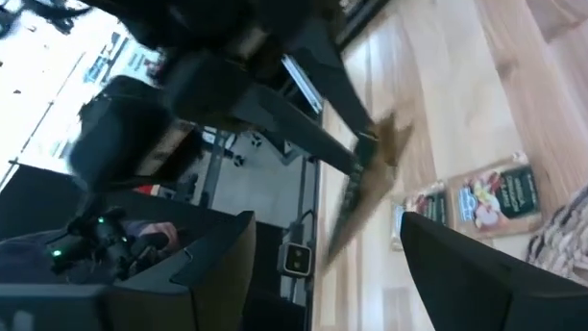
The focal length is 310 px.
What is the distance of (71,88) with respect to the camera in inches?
163.29

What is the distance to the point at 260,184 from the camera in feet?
11.113

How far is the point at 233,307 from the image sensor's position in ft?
0.273

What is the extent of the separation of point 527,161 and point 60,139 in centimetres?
495.9

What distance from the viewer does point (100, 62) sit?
4.366 meters

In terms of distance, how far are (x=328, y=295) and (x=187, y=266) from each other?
403 millimetres

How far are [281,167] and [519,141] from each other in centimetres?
278.8

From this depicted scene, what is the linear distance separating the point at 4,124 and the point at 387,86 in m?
4.902

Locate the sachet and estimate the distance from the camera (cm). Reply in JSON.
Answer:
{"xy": [360, 190], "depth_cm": 11.1}

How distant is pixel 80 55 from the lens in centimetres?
426.2

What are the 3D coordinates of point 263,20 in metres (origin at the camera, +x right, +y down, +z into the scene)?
(-0.011, -0.054, 0.116)

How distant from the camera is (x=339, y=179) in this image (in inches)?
19.78

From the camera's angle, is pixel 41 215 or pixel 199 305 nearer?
pixel 199 305

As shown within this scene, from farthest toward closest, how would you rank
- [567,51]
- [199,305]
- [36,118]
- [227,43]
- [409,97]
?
[36,118] → [409,97] → [567,51] → [227,43] → [199,305]

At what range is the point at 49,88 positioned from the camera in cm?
402.2

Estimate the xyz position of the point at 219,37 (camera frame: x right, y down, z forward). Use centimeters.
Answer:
(-3.1, -5.3, 13.0)

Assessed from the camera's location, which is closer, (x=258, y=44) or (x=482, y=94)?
(x=258, y=44)

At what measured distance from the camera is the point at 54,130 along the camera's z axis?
13.141 ft
